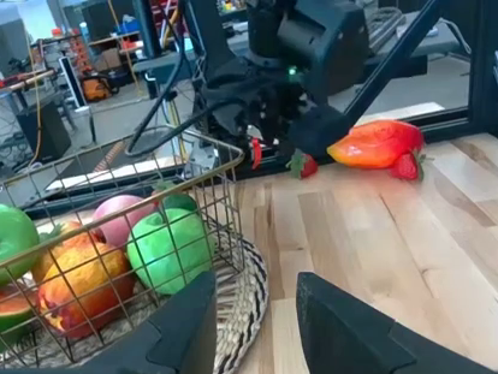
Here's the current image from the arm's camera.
For the longest reach from an image edge to the small red strawberry at (407, 167), should the arm enter from the left or right edge? -> left
Suppose a sheet of paper hides the photo's left half. Would most of the orange-red toy pepper at (375, 143) be hidden? -> no
